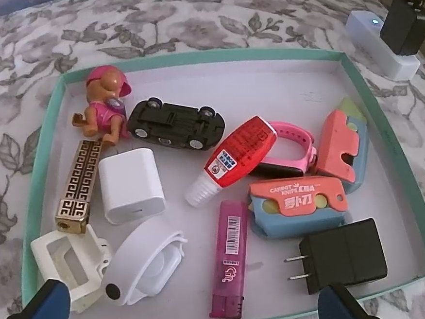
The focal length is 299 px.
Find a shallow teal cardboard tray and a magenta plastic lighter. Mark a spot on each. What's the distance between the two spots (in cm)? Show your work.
Shallow teal cardboard tray: pixel (405, 163), depth ≈ 19.6 cm
Magenta plastic lighter: pixel (230, 260), depth ≈ 18.6 cm
Difference across the image ≈ 16.3 cm
Depth difference = 19.6 − 18.6 = 1.0 cm
Straight-line distance = √(difference across the image² + depth difference²) = √(16.3² + 1.0²) = 16.3 cm
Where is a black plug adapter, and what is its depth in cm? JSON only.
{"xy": [347, 255], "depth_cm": 16.6}
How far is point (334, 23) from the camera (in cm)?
33.0
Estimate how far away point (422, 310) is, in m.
0.168
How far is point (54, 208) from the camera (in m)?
0.221
